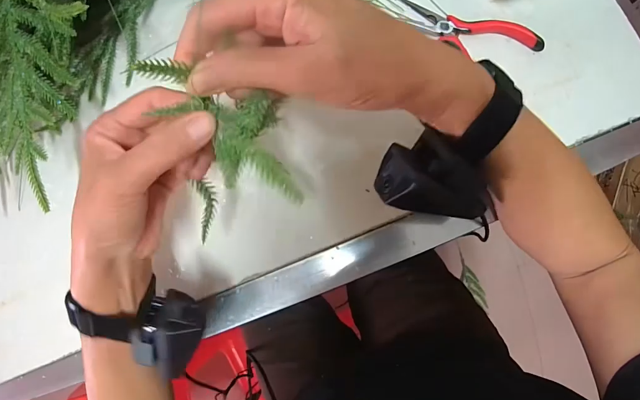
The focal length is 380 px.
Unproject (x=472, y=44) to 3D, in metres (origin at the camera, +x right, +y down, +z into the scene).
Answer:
(0.126, -0.133, 0.280)

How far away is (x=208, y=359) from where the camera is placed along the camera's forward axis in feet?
2.53

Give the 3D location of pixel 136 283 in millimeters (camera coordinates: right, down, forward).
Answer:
(-115, 49, 215)

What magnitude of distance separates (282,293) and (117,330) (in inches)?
4.87

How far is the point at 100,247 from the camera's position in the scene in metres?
0.18

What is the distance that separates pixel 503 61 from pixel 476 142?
144mm

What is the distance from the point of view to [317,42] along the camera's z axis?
0.500ft

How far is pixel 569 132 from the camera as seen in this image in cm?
27.1

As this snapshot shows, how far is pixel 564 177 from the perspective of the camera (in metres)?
0.20

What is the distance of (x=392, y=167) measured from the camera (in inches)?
7.91

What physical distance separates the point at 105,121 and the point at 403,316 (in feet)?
1.37

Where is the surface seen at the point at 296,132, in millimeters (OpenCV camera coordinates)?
(-17, -51, 284)

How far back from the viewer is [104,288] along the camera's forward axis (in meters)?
0.20

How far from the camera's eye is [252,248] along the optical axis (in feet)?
0.92

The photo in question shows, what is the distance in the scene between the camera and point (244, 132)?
0.18 meters
